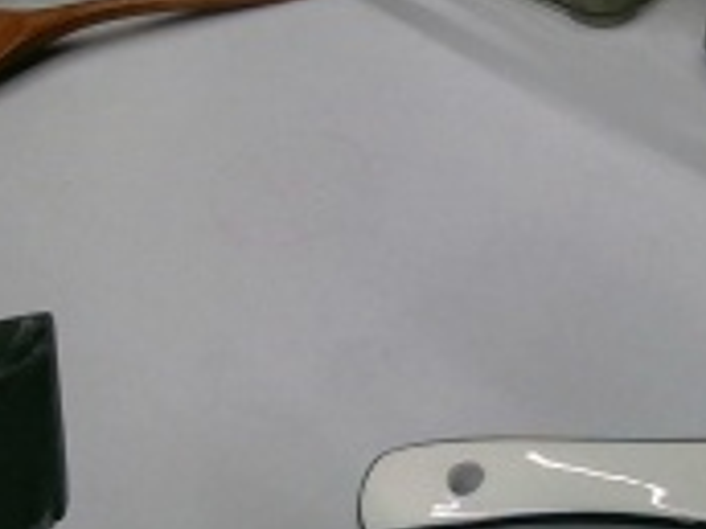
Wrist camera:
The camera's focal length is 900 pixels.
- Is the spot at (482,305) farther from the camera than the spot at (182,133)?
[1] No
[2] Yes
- 1
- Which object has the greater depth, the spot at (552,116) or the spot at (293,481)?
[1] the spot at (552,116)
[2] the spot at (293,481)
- 1
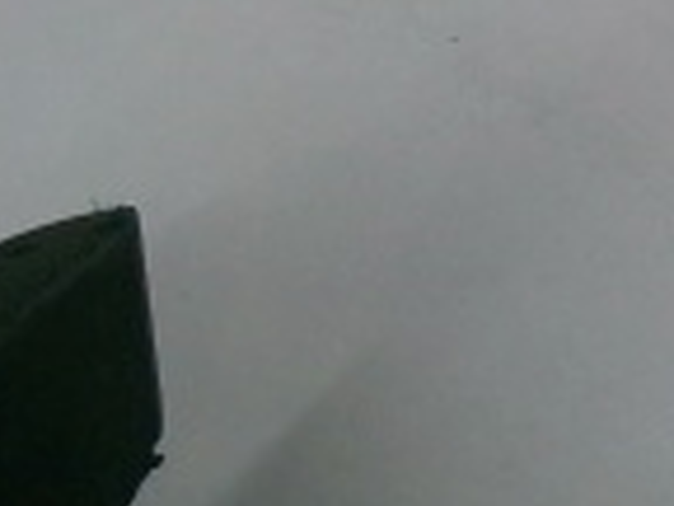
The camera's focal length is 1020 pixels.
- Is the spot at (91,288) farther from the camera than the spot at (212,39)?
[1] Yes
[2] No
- 2
